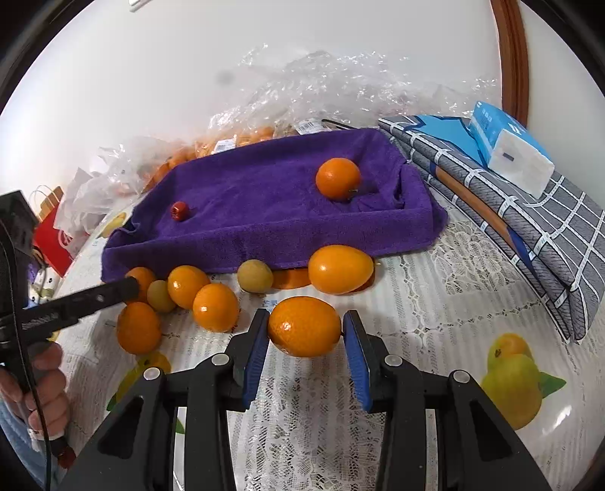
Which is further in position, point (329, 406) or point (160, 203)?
point (160, 203)

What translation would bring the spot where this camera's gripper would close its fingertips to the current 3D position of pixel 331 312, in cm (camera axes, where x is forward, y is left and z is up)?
(-1.8, -1.1, 0.9)

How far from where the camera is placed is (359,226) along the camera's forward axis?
0.496 feet

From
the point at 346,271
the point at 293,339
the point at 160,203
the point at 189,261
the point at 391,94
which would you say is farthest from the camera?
the point at 391,94

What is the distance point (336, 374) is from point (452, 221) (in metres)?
0.165

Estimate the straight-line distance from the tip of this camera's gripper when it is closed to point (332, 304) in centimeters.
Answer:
2.7

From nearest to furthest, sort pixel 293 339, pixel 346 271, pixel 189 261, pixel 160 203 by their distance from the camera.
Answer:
pixel 293 339 < pixel 346 271 < pixel 189 261 < pixel 160 203

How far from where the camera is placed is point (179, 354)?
0.138 meters

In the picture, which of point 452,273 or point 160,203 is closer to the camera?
point 452,273

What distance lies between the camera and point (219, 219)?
23.7 cm

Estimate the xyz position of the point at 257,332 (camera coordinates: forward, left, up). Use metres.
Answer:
(0.098, 0.022, -0.034)

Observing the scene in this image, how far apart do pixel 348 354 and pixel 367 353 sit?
0.022 meters

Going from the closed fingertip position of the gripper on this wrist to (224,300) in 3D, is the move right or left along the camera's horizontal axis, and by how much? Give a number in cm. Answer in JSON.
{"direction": "left", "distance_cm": 5.4}

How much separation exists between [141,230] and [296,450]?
0.278 metres

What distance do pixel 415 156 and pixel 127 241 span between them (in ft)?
1.153

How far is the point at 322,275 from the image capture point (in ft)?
0.464

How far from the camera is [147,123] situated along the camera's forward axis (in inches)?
16.07

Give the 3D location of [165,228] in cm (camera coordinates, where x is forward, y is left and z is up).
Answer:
(25.2, 17.8, 3.6)

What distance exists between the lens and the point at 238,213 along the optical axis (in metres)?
0.237

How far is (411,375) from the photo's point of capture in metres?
0.068

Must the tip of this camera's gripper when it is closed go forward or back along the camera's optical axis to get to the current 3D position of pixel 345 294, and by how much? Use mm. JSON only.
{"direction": "forward", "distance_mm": 25}

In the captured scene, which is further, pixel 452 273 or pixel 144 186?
pixel 144 186

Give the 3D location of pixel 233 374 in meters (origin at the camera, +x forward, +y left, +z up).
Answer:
(0.072, 0.026, -0.042)

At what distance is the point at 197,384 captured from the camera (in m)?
0.063

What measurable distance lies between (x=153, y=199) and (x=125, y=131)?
0.393 meters

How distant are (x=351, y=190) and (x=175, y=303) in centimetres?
17.4

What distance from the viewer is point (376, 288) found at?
0.500ft
